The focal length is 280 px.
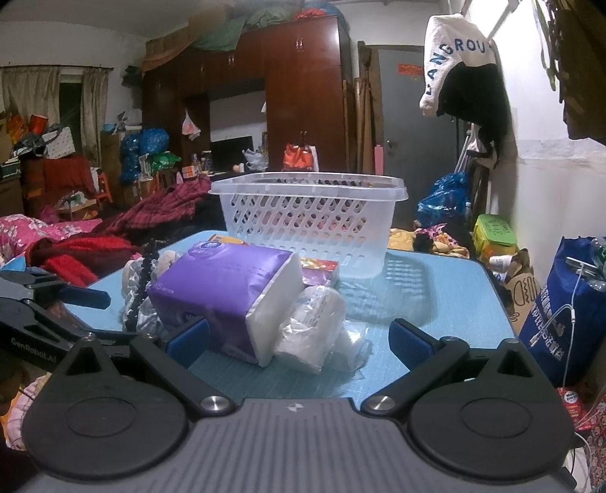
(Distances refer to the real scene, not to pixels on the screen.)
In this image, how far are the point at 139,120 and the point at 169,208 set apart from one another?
267.4 cm

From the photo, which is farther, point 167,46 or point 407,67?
point 167,46

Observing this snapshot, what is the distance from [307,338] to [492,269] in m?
1.08

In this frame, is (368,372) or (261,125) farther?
(261,125)

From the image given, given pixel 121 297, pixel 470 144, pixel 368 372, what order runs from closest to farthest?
pixel 368 372
pixel 121 297
pixel 470 144

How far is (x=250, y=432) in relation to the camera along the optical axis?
0.05 meters

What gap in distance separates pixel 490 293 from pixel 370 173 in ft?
8.28

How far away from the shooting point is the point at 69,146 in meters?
2.12

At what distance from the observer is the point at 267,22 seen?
2.11m

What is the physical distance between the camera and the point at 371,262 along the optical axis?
37.4 cm

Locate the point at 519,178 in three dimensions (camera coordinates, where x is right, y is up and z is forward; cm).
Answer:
(94.0, 32.8, 92.3)

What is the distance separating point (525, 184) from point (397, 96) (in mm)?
1868

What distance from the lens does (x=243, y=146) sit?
2.90m

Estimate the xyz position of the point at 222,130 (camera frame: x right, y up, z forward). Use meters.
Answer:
(-0.981, 1.523, 3.174)

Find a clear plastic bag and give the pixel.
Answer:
(318, 322)

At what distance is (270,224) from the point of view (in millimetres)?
392

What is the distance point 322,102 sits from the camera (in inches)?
90.29

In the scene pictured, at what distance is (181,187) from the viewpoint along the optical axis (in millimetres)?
1536
